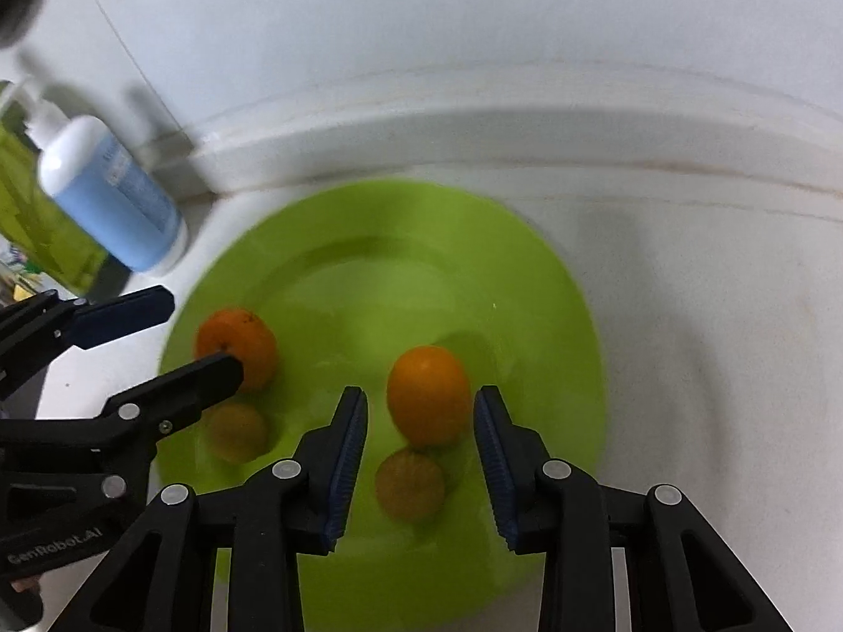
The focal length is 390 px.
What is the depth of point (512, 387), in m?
0.150
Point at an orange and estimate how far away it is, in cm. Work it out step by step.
Position in the image: (430, 403)
Endpoints: (387, 401), (470, 389)
Size in the image = sqrt((470 - 387)**2 + (401 - 389)**2) = 84 px
Physical size ~ 3.0 cm
Depth = focal length * physical size / size in the image = 390 * 3.0 / 84 = 13.9 cm
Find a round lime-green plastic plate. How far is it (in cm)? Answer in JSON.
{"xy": [357, 273], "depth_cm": 19.8}
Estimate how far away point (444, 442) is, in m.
0.136
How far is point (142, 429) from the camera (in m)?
0.085
